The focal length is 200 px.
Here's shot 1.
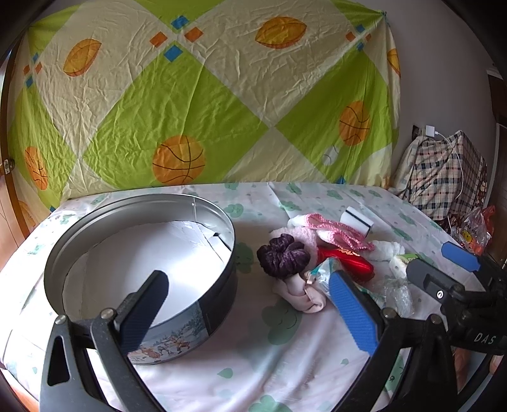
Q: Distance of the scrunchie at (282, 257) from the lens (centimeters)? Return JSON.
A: {"result_cm": 21.1}
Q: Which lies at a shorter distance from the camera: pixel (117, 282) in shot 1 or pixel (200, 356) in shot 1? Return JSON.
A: {"result": "pixel (200, 356) in shot 1"}
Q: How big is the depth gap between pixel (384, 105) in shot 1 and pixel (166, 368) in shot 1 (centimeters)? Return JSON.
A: {"result_cm": 33.2}
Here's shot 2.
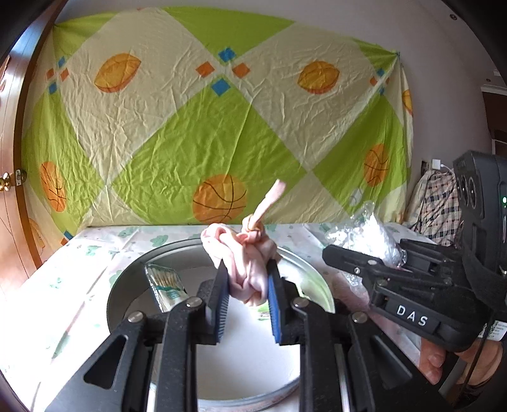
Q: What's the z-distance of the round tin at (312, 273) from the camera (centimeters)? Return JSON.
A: {"result_cm": 24.5}
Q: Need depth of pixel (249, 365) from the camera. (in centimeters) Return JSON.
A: {"result_cm": 16.7}
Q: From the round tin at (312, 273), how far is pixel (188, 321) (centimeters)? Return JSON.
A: {"result_cm": 21.6}
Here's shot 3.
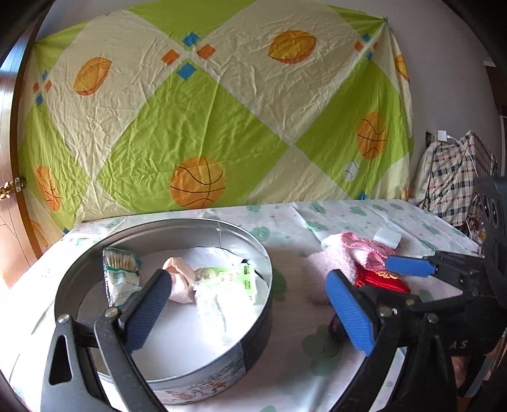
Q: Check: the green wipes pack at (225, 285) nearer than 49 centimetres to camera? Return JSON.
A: {"result": true}
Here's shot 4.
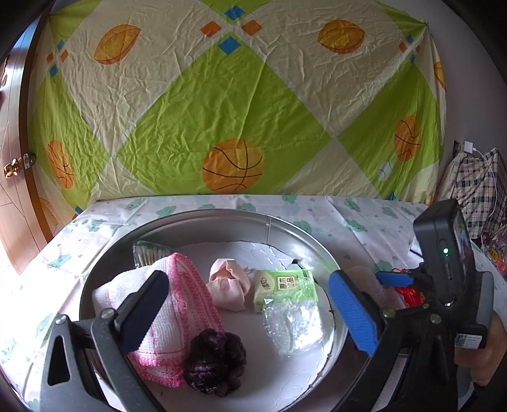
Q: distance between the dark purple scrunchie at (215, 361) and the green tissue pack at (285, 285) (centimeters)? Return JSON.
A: {"result_cm": 11.1}
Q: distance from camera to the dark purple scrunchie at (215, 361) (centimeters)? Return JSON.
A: {"result_cm": 11.6}
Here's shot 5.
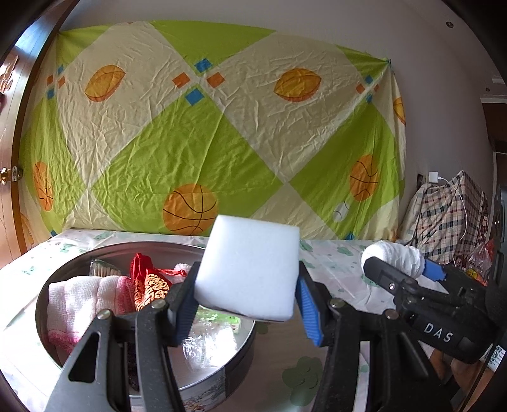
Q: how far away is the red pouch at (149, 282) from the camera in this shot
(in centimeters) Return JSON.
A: {"result_cm": 18.0}
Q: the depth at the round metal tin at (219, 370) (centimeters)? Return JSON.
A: {"result_cm": 9.7}
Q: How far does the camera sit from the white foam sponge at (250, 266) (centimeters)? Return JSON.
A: {"result_cm": 10.1}
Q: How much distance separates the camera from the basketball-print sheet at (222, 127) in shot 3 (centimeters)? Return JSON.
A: {"result_cm": 42.6}
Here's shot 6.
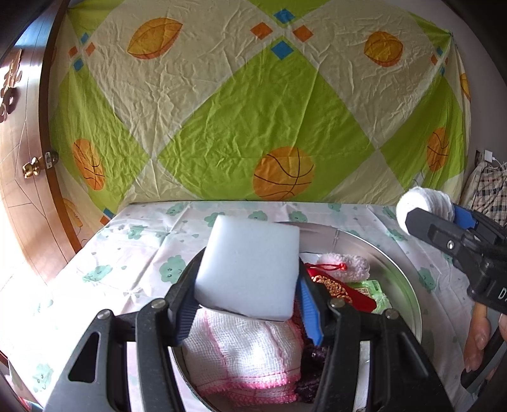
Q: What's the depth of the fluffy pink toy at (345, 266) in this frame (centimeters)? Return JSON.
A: {"result_cm": 19.0}
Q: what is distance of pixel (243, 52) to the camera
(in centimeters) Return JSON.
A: {"result_cm": 29.6}
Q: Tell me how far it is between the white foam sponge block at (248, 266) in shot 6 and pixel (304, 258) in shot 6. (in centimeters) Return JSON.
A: {"result_cm": 21.7}
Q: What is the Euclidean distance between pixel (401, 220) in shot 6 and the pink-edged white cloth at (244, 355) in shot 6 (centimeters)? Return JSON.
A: {"result_cm": 15.2}
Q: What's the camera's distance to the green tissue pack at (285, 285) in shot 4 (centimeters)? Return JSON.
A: {"result_cm": 19.8}
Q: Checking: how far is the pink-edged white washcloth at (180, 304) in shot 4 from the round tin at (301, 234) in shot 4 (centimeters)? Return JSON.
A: {"result_cm": 16.5}
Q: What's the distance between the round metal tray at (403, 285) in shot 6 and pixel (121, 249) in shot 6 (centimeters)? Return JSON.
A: {"result_cm": 46.7}
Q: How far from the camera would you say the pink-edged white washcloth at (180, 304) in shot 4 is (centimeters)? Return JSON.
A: {"result_cm": 13.3}
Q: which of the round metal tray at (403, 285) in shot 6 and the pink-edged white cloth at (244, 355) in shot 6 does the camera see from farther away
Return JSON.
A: {"result": "round metal tray"}
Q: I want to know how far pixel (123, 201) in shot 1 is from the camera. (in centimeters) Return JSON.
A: {"result_cm": 29.4}
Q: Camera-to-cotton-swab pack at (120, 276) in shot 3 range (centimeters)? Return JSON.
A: {"result_cm": 19.8}
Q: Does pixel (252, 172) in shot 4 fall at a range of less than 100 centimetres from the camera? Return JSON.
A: {"result": true}
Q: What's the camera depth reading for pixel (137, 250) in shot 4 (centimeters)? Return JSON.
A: {"result_cm": 20.7}
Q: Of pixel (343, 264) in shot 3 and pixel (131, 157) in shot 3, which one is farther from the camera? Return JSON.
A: {"result": "pixel (131, 157) in shot 3"}
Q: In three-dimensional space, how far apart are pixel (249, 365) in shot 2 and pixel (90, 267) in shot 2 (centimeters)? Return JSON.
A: {"result_cm": 35.9}
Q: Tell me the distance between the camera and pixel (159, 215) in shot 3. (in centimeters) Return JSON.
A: {"result_cm": 49.2}
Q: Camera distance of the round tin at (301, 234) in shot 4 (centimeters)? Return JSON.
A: {"result_cm": 23.7}
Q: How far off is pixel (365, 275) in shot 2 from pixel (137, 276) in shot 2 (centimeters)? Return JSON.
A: {"result_cm": 26.9}
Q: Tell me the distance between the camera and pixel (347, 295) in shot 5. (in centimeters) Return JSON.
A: {"result_cm": 29.3}
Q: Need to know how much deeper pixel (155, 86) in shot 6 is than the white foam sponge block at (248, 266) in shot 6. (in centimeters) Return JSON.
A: {"result_cm": 22.6}
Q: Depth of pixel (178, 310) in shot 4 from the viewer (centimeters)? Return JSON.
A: {"result_cm": 13.1}
